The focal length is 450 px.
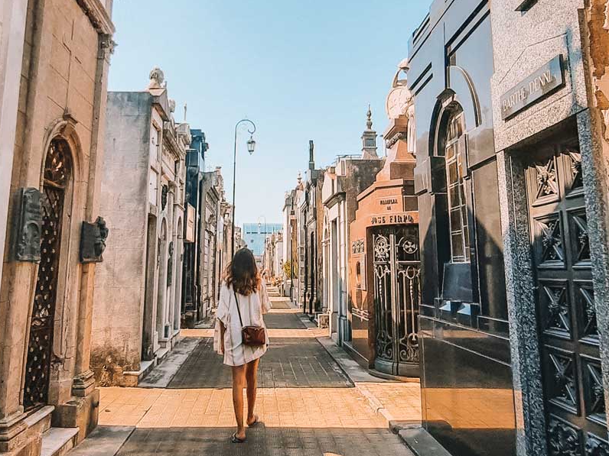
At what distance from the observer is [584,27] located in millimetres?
2775

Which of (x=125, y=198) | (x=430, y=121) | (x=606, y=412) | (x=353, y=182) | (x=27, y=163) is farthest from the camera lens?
(x=353, y=182)

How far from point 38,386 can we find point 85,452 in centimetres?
83

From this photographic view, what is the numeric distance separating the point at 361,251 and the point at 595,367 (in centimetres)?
643

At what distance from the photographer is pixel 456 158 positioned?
4947 mm

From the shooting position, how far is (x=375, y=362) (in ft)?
28.5

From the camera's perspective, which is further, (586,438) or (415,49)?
(415,49)

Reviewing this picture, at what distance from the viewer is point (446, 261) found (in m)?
5.12

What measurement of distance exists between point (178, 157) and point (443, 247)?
8.39 m

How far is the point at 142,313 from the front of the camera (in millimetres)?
8130

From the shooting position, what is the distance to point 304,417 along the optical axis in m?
5.87

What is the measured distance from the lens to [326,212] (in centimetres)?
1474

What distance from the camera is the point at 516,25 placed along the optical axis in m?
3.53

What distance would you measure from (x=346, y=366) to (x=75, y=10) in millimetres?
7652

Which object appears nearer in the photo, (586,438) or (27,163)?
(586,438)

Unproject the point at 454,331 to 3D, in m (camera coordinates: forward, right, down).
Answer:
(4.49, 1.43, 1.00)

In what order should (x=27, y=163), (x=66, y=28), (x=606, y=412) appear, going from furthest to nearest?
(x=66, y=28)
(x=27, y=163)
(x=606, y=412)

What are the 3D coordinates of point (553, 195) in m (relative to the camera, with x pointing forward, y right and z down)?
(3.30, 1.73, -0.23)

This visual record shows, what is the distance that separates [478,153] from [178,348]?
9.10 m

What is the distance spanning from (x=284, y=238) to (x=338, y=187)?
111ft

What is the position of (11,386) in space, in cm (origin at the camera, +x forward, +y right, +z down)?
(356, -244, 132)

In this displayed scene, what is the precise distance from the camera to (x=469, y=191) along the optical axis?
445 cm
